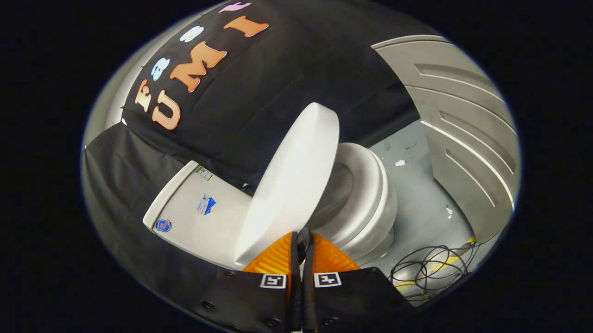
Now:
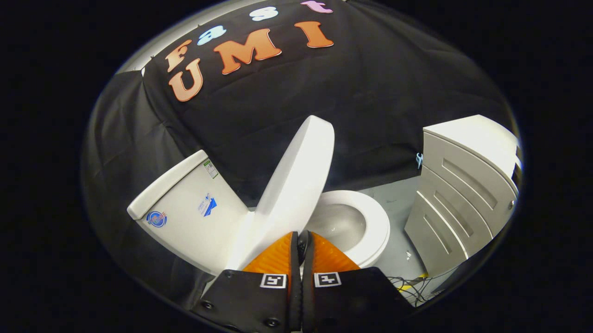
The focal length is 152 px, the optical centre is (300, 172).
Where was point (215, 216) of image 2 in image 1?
[216, 212]
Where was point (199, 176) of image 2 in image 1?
[193, 182]
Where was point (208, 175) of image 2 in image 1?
[202, 179]
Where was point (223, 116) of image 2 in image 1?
[212, 125]
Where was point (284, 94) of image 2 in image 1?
[250, 83]
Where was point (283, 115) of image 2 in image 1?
[261, 102]
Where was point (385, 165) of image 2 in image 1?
[391, 114]
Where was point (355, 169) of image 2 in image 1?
[360, 127]
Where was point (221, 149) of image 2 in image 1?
[224, 153]
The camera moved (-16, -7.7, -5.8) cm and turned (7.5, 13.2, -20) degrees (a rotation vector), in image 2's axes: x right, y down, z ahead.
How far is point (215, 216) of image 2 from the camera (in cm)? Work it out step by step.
Match in image 1: (216, 212)
Lens distortion: too large to triangulate
Depth by eye ≈ 42.0 cm
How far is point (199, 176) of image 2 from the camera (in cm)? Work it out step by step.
Match in image 1: (193, 182)
Lens distortion: too large to triangulate
Depth by eye ≈ 41.9 cm
